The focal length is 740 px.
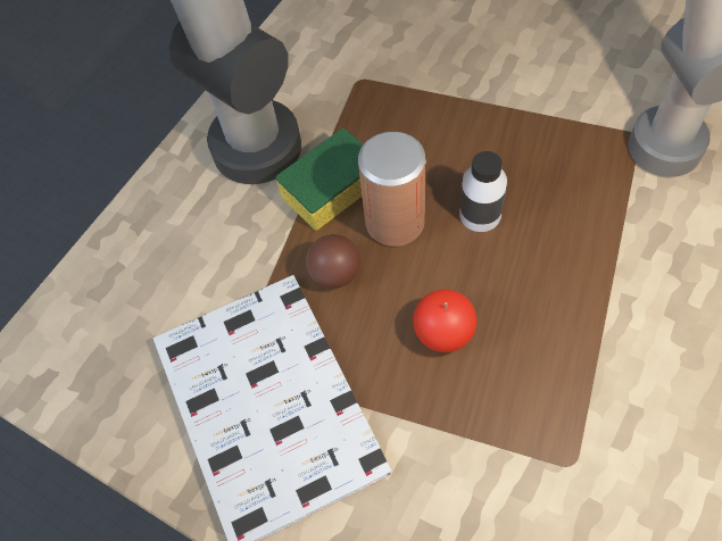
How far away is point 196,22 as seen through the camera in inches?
26.52

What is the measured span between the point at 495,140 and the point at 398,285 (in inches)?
8.80

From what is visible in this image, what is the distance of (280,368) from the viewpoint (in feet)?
2.427

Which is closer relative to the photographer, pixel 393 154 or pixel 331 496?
pixel 331 496

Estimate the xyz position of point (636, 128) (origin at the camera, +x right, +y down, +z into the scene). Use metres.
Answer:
(0.307, -0.158, 0.824)

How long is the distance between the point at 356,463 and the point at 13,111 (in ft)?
5.153

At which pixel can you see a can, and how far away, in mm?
[392,188], 710 mm

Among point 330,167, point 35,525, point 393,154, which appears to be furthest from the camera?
point 35,525

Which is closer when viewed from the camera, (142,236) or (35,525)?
(142,236)

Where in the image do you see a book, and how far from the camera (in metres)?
(268, 412), 0.719 metres

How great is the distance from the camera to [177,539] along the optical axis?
1.330 m

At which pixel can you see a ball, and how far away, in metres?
(333, 260), 0.746 metres

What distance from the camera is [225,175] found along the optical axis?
34.10 inches

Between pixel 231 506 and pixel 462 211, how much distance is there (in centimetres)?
38.4

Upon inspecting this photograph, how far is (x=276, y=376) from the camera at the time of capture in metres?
0.736

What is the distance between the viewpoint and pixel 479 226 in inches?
31.62

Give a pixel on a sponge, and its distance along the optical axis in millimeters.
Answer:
(323, 180), 810 millimeters

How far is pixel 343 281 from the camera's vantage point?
759mm

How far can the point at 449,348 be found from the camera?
2.346ft

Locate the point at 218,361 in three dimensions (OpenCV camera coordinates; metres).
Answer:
(-0.144, 0.093, 0.748)

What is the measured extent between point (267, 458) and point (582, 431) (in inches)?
11.77
